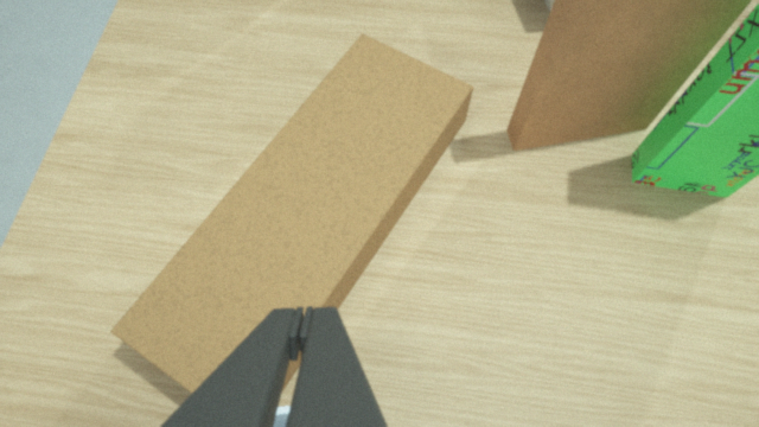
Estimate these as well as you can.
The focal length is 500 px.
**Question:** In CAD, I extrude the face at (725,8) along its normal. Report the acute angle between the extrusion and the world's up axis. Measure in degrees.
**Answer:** 90 degrees.

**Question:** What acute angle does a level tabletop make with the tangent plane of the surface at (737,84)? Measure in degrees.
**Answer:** 90 degrees.

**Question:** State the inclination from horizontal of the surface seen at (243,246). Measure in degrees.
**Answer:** 0 degrees.

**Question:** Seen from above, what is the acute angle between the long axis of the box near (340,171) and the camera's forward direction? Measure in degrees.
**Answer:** 35 degrees.

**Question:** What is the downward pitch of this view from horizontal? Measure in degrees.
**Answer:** 65 degrees.

